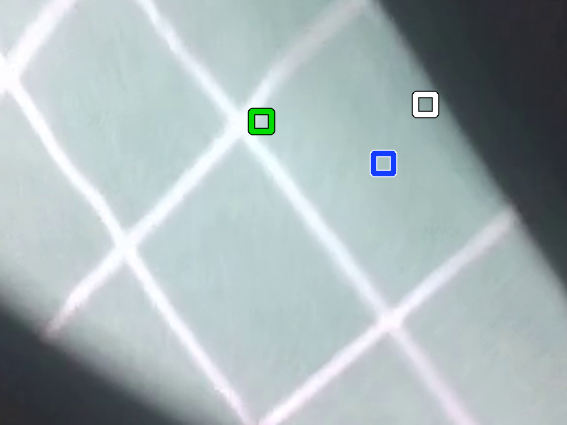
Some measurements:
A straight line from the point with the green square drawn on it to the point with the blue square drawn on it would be 2.7 cm long.
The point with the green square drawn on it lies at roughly 21.7 cm from the camera.
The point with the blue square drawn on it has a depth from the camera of 20.5 cm.
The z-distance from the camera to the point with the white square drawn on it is 19.8 cm.
